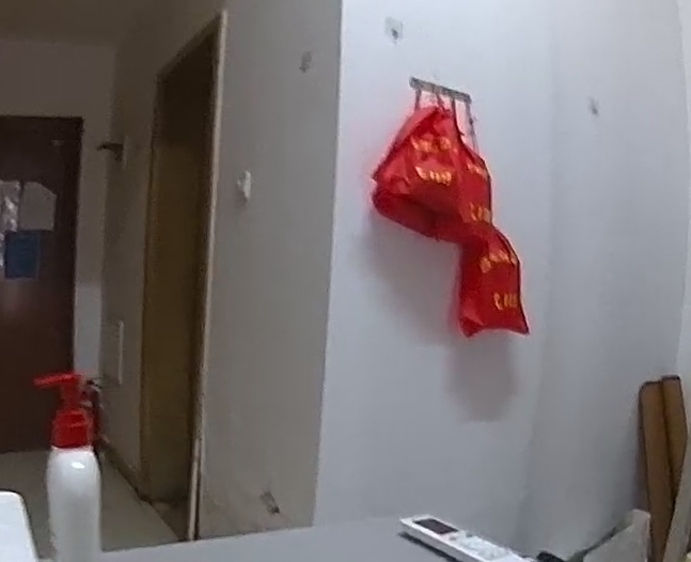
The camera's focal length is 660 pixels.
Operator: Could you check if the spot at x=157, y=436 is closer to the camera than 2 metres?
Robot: No
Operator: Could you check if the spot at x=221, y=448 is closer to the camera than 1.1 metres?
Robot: No
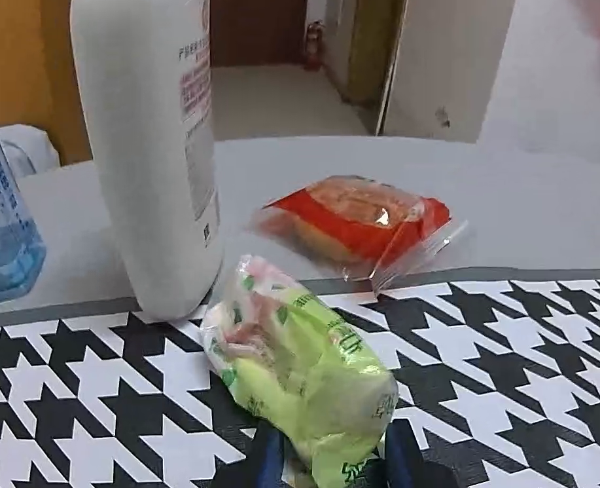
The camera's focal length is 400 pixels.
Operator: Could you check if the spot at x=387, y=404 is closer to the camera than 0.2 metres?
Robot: Yes
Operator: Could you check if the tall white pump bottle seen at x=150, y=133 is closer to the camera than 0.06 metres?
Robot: No
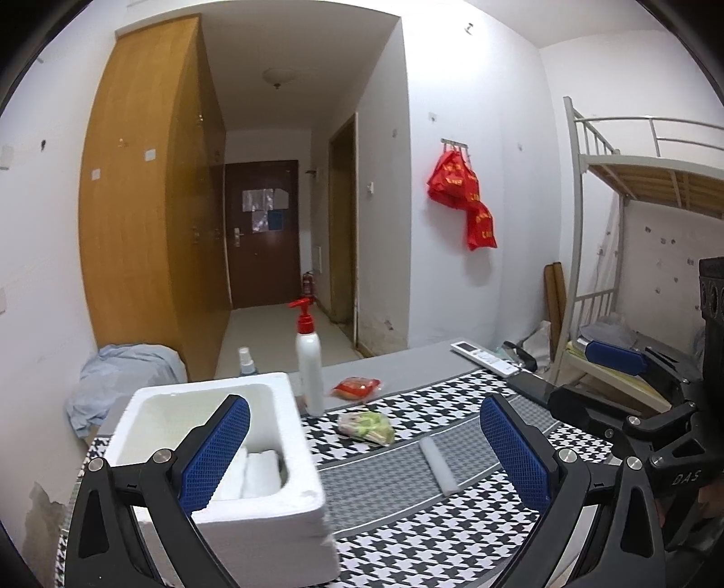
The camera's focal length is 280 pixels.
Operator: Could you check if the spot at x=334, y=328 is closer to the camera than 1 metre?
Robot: No
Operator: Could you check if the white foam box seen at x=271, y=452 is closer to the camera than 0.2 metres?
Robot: No
